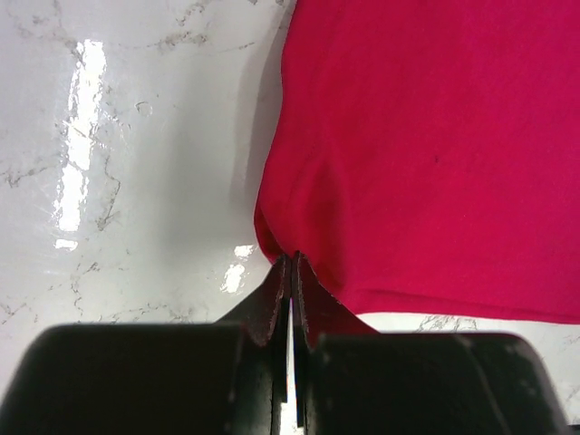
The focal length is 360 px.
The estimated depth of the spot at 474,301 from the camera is 22.6 centimetres.
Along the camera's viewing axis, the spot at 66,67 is 11.4 centimetres out.
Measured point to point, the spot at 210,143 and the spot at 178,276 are 6.0 centimetres apart.
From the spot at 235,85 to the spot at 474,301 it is 19.6 centimetres.
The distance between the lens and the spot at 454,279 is 21.2 centimetres.
